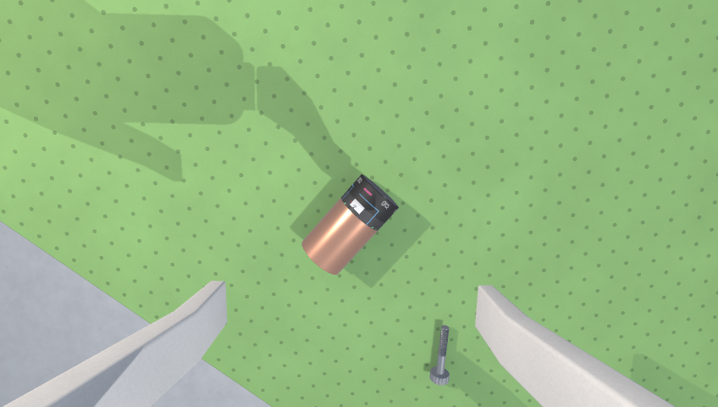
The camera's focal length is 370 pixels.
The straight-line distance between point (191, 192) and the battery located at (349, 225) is 11.6 cm.
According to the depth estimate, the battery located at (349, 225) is 22.7 cm from the camera.
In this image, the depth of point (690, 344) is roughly 28.3 cm.
